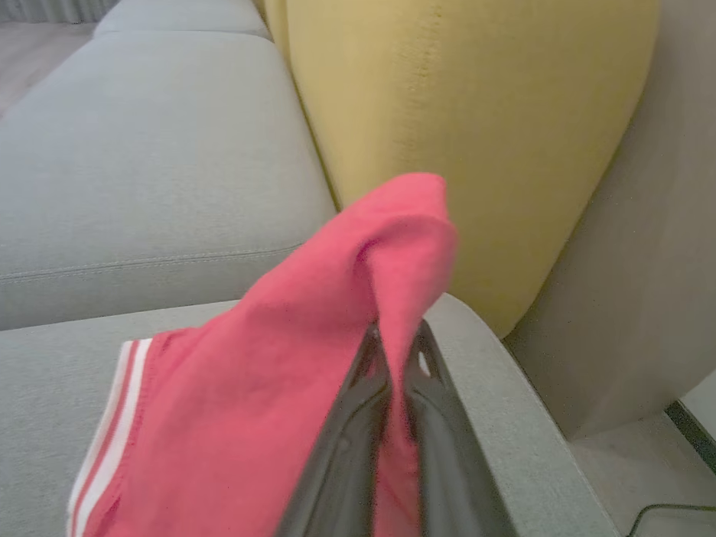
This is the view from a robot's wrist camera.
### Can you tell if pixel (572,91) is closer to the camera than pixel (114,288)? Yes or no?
Yes.

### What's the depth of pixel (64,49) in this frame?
About 2.266 m.

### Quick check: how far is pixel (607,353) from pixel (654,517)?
About 0.298 m.

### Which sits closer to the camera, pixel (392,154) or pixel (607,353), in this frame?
Pixel (392,154).

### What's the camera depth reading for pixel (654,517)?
About 0.528 m.

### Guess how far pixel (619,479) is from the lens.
About 0.579 m.

